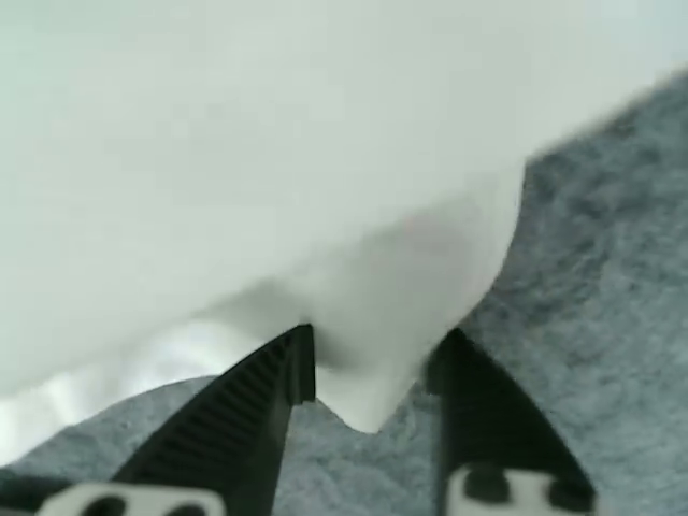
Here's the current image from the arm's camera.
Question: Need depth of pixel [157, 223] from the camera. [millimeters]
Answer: 109

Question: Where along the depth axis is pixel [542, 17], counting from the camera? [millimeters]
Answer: 93

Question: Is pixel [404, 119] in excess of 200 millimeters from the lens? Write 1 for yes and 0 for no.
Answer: 0

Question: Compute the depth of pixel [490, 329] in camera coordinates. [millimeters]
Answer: 131

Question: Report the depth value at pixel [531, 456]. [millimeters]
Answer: 82

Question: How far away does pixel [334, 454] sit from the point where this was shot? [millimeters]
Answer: 158

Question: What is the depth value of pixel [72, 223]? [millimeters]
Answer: 108

